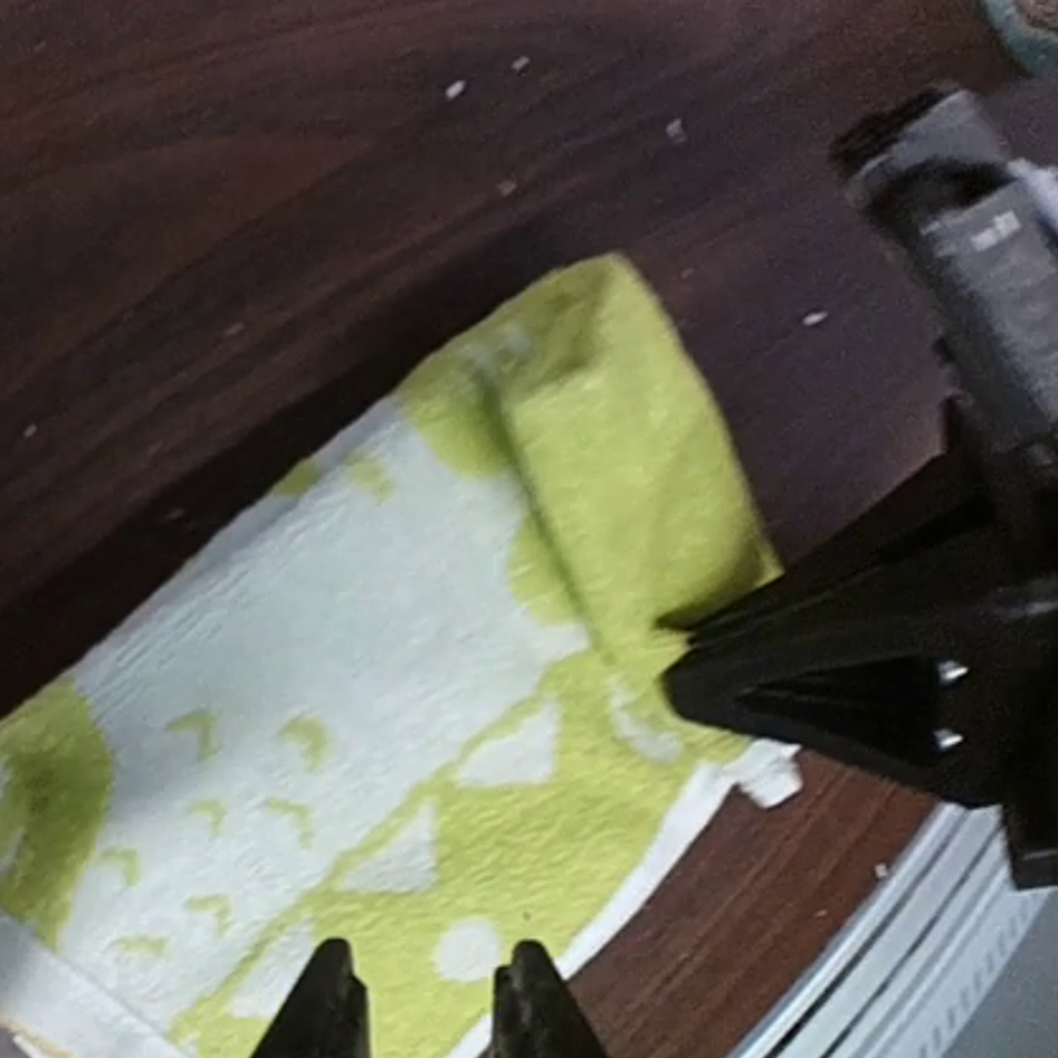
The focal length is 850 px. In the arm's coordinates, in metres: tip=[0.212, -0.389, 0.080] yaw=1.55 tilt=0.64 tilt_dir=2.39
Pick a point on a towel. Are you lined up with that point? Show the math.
Towel: pixel (380, 727)
Where the gripper would land if lowered vertically: (285, 840)
Error right in the picture: about 0.018 m
Error up in the picture: about 0.020 m
Picture right, in the arm's axes = (cos(yaw), sin(yaw)) = (cos(1.55), sin(1.55)) = (0.021, 1.000)
Picture up, in the arm's axes = (-sin(yaw), cos(yaw)) = (-1.000, 0.021)
Move = error right * picture right + error up * picture up = 0.018 * (0.021, 1.000) + 0.020 * (-1.000, 0.021) = (-0.020, 0.018) m
Goal = tip + move = (0.212, -0.389) + (-0.020, 0.018) = (0.192, -0.371) m
Distance to move = sqrt((-0.020)^2 + 0.018^2) = 0.027 m
Lined up (within 0.02 m)? 0.027 >= 0.02, so no
